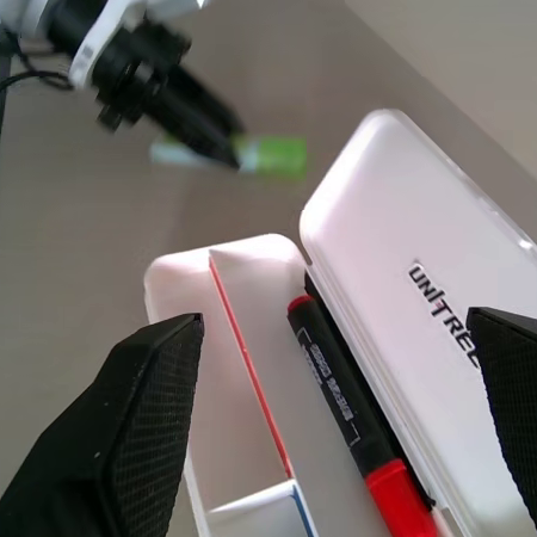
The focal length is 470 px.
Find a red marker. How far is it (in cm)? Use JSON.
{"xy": [406, 513], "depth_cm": 18.6}
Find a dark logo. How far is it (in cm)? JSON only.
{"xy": [434, 297], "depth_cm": 20.7}
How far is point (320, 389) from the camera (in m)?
0.231
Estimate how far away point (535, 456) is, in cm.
7.6
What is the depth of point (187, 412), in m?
0.091
